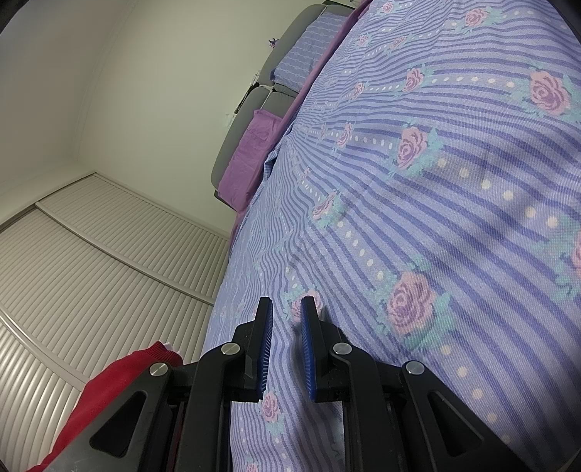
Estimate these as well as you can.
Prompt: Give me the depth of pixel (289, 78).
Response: ~1.67 metres.

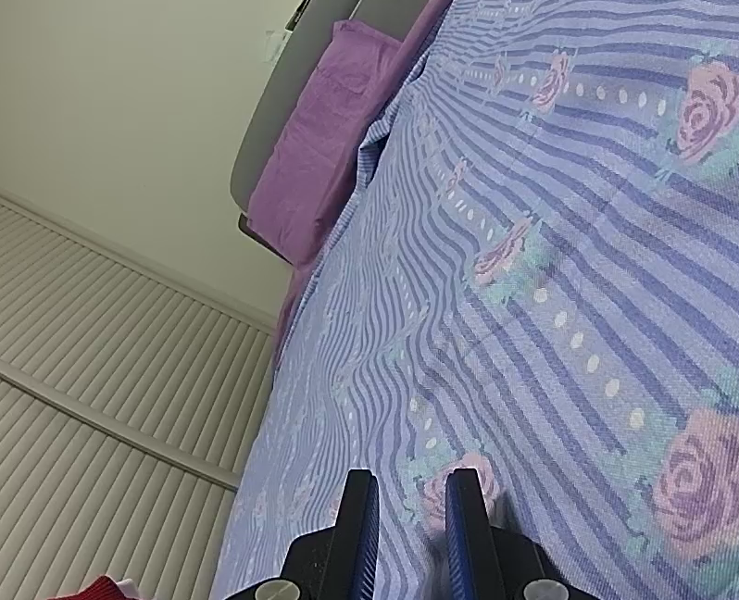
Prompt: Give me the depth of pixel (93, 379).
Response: ~1.58 metres.

